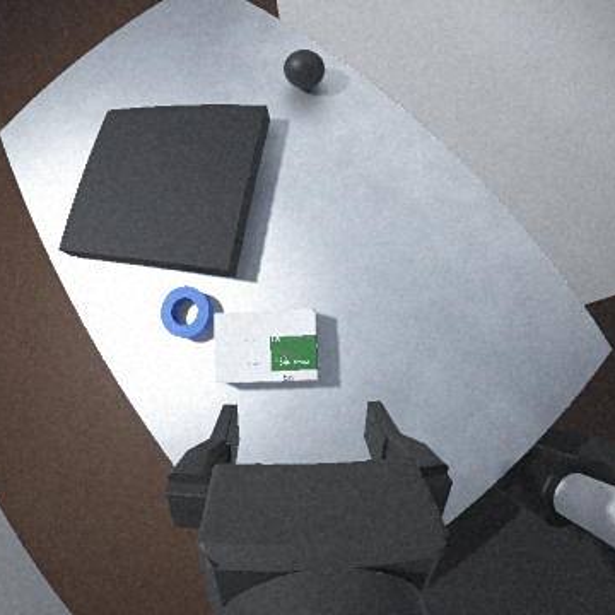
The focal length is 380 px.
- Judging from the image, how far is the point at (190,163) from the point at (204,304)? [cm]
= 17.7
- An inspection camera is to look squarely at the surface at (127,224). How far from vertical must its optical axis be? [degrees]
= 0
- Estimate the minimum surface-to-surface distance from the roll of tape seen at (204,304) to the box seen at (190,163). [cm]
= 2.0
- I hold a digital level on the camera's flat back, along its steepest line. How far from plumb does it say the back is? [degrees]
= 80
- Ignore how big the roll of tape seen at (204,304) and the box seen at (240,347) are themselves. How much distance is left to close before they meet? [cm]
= 0.9
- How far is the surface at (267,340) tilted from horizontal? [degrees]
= 0
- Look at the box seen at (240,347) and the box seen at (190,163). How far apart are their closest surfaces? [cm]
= 4.5
